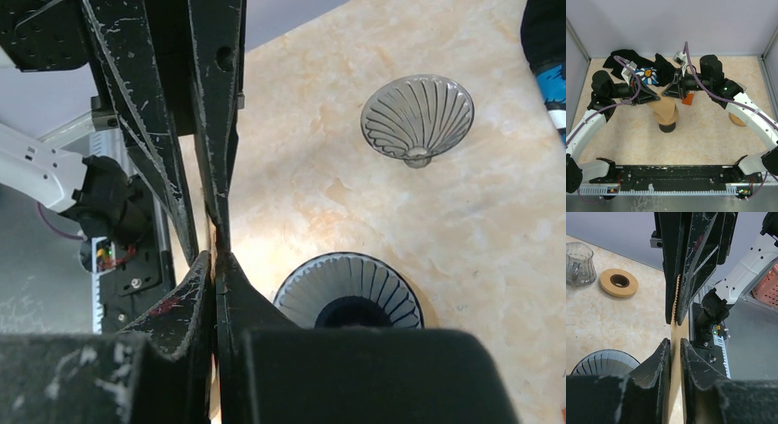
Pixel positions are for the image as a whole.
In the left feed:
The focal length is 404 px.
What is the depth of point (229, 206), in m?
0.570
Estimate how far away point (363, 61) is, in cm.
58.8
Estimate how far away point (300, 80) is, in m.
0.622
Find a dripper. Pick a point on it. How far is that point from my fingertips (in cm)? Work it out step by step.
Where the fingertips would meet: at (218, 259), depth ≈ 14.9 cm
Dripper: at (348, 294), depth ≈ 30.6 cm
Forward = object depth − fingertip depth = 30.6 − 14.9 = 15.7 cm
Right of the fingertips ≈ 9.5 cm
Down from the fingertips ≈ 4.9 cm
Distance = √(forward² + right² + down²) = √(15.7² + 9.5² + 4.9²) = 19.0 cm
